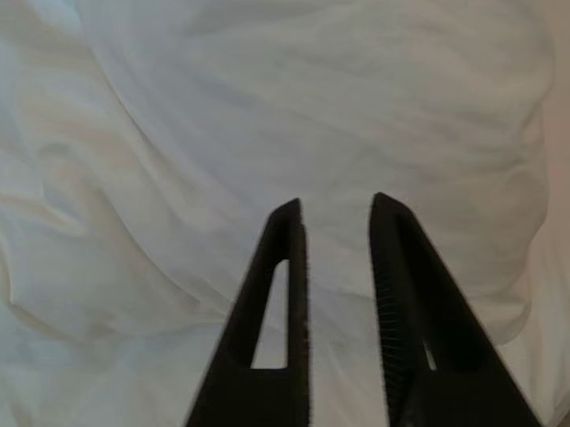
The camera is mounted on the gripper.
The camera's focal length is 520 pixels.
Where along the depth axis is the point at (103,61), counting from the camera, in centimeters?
24.3 centimeters
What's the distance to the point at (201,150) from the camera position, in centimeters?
21.3 centimeters
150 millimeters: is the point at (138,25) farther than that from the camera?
Yes
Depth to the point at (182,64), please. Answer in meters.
0.196 meters
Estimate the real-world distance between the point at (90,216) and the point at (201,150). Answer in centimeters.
7.6 centimeters
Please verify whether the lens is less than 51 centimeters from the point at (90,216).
Yes
